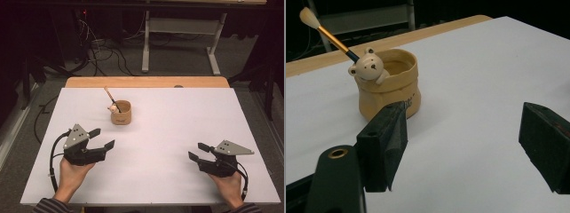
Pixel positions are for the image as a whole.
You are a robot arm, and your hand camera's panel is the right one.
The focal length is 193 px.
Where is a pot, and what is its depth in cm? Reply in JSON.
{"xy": [390, 82], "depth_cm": 21.8}
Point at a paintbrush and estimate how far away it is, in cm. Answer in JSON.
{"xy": [327, 35], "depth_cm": 21.0}
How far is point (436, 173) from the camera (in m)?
0.217
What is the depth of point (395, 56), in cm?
26.6
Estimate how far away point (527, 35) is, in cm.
51.8
